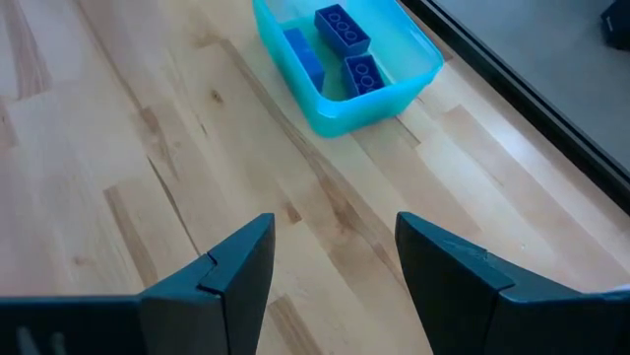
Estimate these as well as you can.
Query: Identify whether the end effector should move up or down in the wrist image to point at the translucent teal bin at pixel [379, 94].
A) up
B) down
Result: A
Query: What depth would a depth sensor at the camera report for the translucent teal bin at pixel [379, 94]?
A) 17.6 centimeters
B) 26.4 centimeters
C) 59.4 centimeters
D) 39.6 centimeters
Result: B
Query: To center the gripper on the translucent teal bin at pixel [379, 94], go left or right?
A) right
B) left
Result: A
